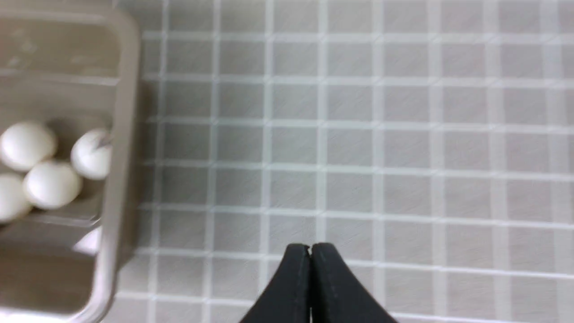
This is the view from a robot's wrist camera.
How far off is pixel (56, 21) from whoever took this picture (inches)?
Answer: It's 11.0 inches away.
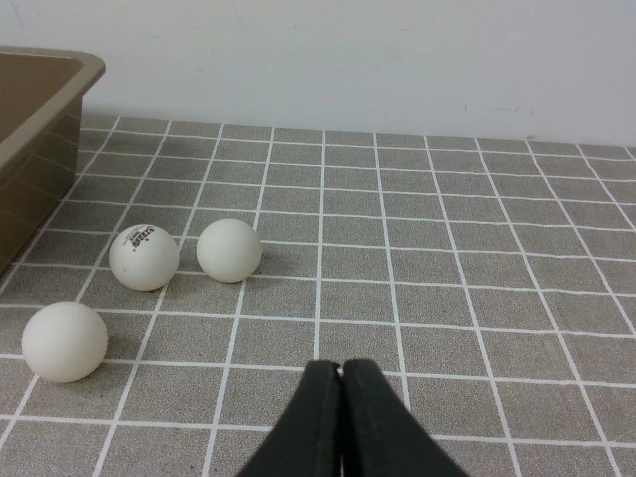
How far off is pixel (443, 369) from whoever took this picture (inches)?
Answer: It's 13.3 inches away.
